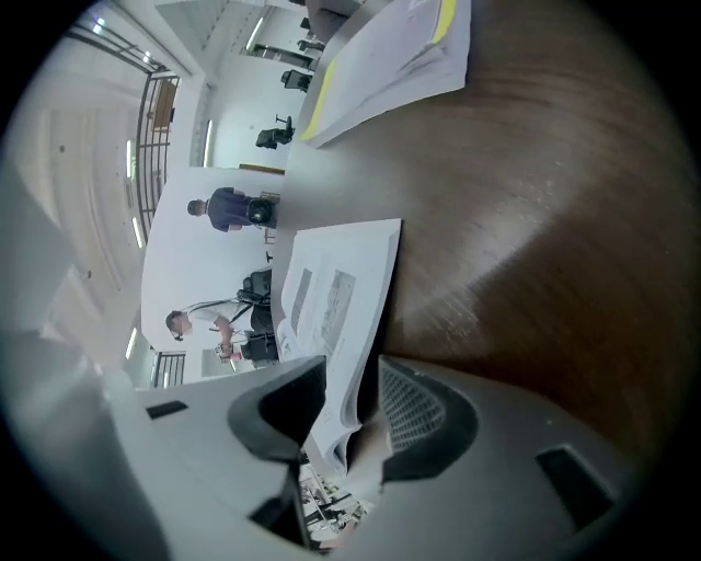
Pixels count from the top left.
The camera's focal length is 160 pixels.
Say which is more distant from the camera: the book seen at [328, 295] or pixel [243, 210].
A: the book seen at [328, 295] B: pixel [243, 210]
B
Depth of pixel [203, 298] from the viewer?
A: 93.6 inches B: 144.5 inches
A
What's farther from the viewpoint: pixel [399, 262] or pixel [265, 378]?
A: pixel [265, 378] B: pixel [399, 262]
B
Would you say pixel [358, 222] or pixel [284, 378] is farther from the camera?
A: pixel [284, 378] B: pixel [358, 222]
B
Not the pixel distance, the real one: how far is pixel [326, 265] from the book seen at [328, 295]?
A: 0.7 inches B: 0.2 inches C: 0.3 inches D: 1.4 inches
D
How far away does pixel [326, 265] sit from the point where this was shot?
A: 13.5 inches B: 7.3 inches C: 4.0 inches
B
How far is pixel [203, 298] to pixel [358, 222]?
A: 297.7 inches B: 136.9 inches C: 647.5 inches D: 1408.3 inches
B
